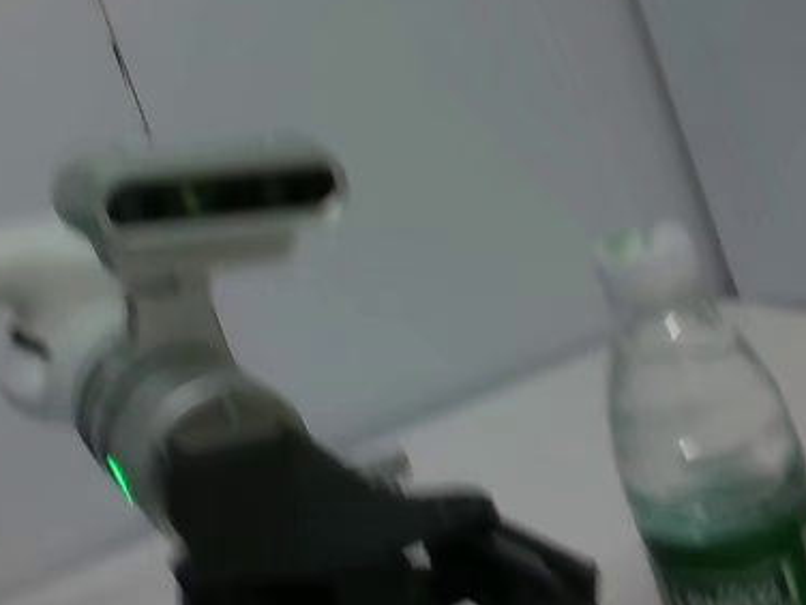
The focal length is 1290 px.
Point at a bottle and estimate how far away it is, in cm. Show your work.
Pixel: (719, 518)
Endpoints: (628, 504), (801, 446)
Apparent size = sqrt((801 - 628)^2 + (504 - 446)^2) = 182 px
Real size ≈ 5.9 cm
Depth = focal length * real size / apparent size = 1290 * 5.9 / 182 = 41.8 cm
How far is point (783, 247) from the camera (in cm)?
87.6
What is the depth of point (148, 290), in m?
0.470
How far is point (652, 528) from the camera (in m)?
0.433
